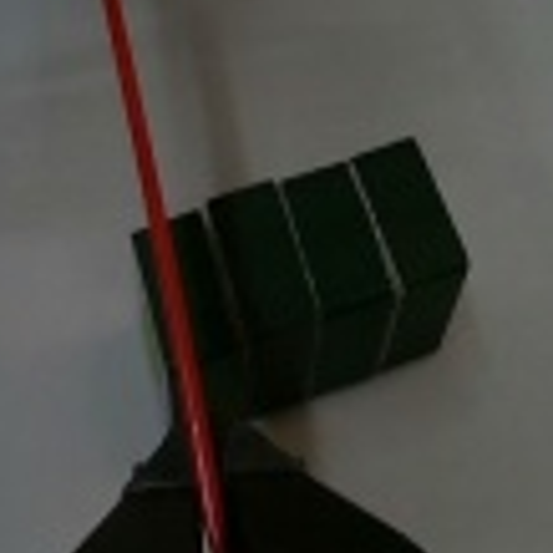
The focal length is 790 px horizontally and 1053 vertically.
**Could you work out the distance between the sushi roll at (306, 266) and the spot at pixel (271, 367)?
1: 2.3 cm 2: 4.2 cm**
1

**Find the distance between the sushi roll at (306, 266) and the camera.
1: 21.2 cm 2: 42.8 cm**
1

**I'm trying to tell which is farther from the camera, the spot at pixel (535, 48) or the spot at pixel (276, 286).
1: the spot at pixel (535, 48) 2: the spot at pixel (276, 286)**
1

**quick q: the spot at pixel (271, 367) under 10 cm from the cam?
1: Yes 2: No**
2

